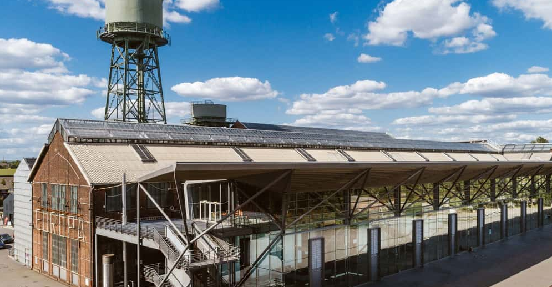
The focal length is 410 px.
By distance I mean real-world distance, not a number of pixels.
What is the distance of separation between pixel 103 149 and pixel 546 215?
61.5 metres

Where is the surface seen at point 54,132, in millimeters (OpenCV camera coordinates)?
(-18903, -929, 35831)

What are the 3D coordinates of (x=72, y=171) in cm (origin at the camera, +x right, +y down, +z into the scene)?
(-1586, 222, 3266)

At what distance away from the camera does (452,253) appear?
3964 centimetres

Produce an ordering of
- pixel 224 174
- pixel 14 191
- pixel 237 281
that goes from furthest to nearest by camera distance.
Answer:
1. pixel 14 191
2. pixel 237 281
3. pixel 224 174

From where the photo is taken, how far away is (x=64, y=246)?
113ft

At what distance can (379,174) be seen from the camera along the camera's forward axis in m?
30.7

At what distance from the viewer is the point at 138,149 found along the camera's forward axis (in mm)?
35121

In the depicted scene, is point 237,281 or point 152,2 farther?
point 152,2

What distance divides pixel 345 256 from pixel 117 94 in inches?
1403

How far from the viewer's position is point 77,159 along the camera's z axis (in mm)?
31435

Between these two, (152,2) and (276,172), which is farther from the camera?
(152,2)

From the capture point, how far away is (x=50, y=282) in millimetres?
34942

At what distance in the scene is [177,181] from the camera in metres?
20.6

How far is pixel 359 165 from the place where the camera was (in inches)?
1072

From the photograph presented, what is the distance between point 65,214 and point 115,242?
19.5 ft

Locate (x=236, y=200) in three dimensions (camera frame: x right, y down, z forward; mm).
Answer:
(-2729, 3951, 28691)

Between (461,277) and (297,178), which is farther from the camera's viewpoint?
(461,277)

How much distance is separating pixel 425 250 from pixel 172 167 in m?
27.7

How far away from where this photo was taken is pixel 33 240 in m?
40.0

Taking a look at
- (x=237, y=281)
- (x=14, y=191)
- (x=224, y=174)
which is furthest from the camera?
(x=14, y=191)

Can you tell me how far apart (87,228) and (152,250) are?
4984 millimetres

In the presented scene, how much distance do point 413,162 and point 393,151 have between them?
1341 inches
